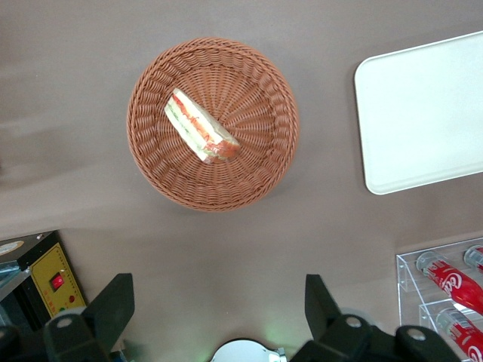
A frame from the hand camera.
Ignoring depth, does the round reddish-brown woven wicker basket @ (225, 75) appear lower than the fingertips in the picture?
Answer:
no
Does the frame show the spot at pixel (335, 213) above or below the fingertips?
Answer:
above
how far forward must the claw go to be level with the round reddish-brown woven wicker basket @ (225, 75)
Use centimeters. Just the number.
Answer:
38.4
